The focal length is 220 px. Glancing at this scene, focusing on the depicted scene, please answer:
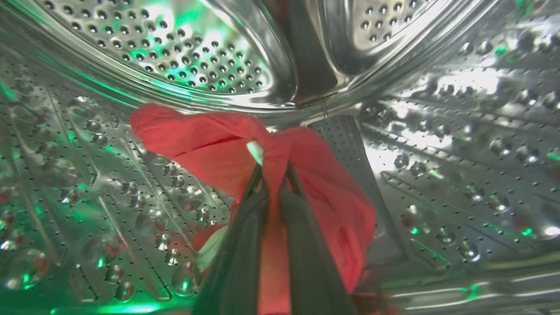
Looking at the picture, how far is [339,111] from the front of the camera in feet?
1.121

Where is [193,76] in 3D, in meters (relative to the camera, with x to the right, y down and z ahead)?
(-0.126, -0.113, 0.317)

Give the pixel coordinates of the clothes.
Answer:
(205, 145)

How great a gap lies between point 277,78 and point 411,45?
0.622 ft

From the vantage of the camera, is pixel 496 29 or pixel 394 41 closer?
pixel 496 29

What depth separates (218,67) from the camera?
1.026 ft

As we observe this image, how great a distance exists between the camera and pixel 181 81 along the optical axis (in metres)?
0.317

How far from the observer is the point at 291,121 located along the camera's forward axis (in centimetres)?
34.5

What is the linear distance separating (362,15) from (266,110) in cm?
18.5

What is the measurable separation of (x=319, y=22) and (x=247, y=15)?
8.8 cm

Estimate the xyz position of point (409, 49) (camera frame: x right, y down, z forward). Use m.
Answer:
(0.177, -0.139, 0.283)

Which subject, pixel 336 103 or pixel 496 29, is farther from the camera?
pixel 336 103

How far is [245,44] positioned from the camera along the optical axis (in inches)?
11.27

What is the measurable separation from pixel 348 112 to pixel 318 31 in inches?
4.92

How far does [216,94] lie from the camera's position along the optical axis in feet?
1.134

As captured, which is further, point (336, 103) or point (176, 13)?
point (336, 103)

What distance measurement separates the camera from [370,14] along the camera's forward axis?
256 mm

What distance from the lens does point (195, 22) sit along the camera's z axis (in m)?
0.261
